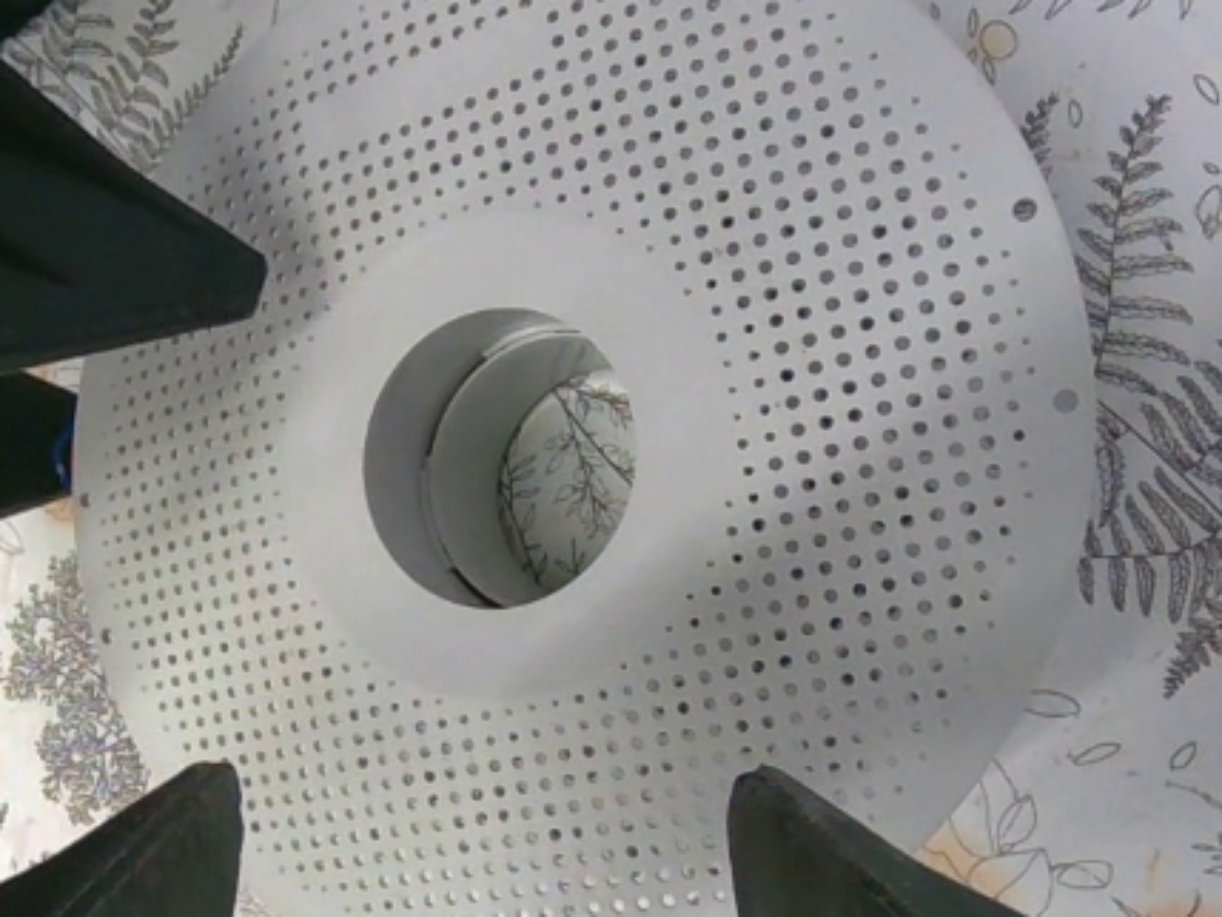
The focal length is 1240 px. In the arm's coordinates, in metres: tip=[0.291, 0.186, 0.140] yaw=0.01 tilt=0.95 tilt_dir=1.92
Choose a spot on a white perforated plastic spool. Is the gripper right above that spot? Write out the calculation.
White perforated plastic spool: at (650, 143)
Spot straight below the gripper: (661, 749)
Error right in the image ~ 0.000 m
Error up in the image ~ 0.104 m
Image right, in the arm's axes = (cos(yaw), sin(yaw)) = (cos(0.01), sin(0.01)) = (1.000, 0.010)
Image up, in the arm's axes = (-sin(yaw), cos(yaw)) = (-0.010, 1.000)
Move = error right * image right + error up * image up = 0.000 * (1.000, 0.010) + 0.104 * (-0.010, 1.000) = (-0.001, 0.104) m
Target = tip + move = (0.291, 0.186) + (-0.001, 0.104) = (0.290, 0.290) m
Distance to move = sqrt((-0.001)**2 + 0.104**2) = 0.104 m
Lined up (within 0.02 m)? 0.104 >= 0.02, so no
